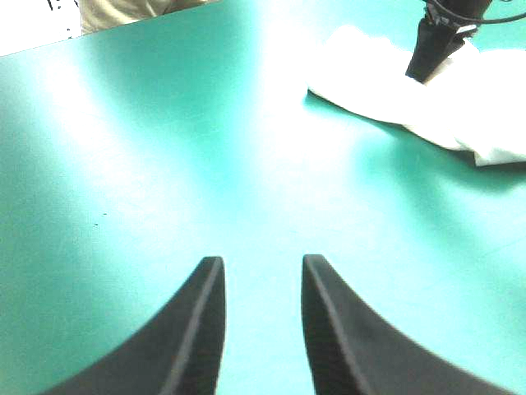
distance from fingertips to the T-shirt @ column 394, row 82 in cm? 41.4 cm.
